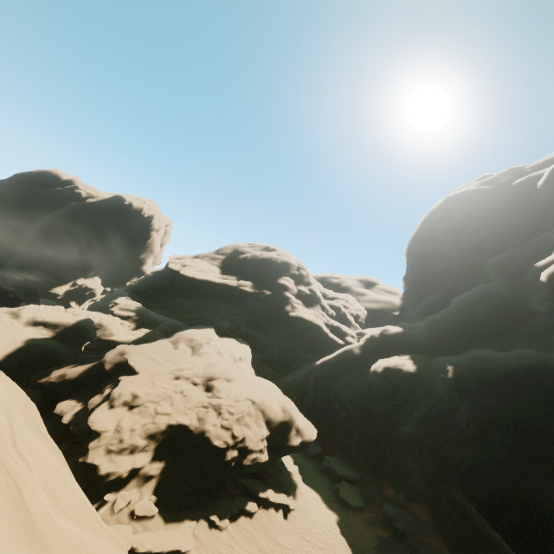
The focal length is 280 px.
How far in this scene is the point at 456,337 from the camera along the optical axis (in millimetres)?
30703

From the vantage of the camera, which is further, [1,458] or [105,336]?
[105,336]

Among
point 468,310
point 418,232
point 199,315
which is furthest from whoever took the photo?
point 418,232

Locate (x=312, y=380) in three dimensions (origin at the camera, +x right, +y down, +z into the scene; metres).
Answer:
(4.84, 14.30, 38.28)

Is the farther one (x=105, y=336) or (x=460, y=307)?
(x=105, y=336)

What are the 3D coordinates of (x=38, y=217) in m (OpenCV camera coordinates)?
(-50.66, -12.60, 58.84)

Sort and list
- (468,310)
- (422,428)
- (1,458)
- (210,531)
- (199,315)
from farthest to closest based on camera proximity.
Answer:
(199,315) → (468,310) → (422,428) → (210,531) → (1,458)

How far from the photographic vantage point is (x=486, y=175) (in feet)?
206

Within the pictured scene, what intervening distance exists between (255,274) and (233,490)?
28645 millimetres

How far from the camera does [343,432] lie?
33688 millimetres

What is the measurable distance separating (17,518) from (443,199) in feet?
248

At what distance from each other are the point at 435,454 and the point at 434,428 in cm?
263

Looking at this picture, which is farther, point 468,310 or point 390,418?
point 468,310

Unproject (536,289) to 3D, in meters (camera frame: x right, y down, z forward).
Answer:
(26.32, 1.27, 28.12)

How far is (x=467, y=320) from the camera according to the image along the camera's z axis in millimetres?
31797

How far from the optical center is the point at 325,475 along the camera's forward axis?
28891 millimetres

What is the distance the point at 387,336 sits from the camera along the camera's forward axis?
128 ft

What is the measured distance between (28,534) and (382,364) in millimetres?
32853

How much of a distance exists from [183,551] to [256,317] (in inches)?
1177

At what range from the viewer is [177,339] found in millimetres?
27375

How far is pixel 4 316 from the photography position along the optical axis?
32031 millimetres

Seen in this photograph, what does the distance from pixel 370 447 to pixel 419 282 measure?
46.3 meters

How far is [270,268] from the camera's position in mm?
44375
